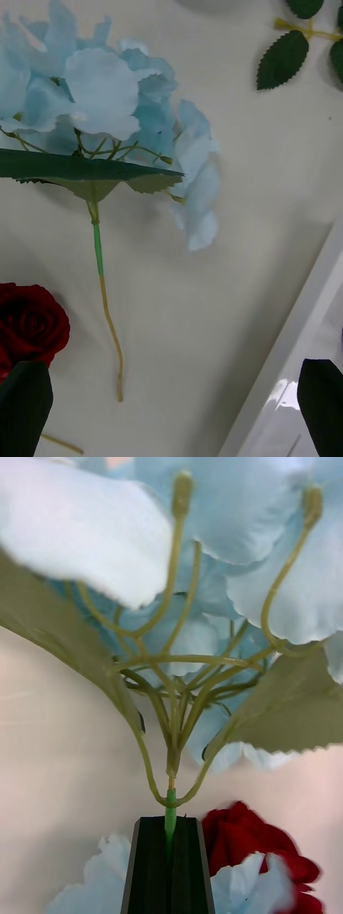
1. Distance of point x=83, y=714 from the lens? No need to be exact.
approx. 7 in
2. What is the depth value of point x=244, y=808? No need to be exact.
approx. 8 in
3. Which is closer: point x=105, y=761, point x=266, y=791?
point x=105, y=761
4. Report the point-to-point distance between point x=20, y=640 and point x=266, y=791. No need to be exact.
approx. 8 in
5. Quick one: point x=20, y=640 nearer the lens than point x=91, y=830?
yes
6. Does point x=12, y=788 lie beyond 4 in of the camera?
yes
